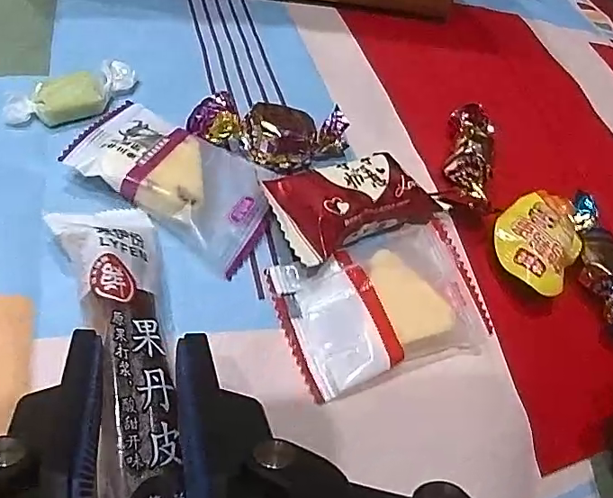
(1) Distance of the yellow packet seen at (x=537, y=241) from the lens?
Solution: 185 mm
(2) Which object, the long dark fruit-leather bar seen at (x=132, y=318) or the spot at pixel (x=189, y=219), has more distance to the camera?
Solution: the spot at pixel (x=189, y=219)
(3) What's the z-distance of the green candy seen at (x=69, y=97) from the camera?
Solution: 173 mm
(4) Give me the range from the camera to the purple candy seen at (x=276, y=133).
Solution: 179 mm
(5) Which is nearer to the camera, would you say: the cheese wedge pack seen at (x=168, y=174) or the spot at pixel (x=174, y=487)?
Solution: the spot at pixel (x=174, y=487)
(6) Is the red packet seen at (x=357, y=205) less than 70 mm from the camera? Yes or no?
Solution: no
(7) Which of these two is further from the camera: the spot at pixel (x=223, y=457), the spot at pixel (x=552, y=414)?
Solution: the spot at pixel (x=552, y=414)
